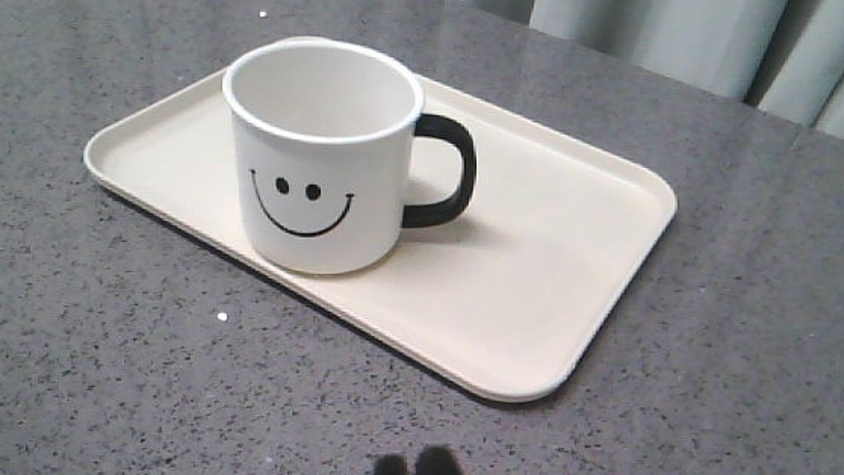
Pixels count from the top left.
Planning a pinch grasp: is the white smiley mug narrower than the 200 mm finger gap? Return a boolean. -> True
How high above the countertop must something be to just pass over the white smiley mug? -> About 90 mm
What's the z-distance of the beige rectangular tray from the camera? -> About 390 mm
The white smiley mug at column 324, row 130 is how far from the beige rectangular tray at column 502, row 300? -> About 136 mm
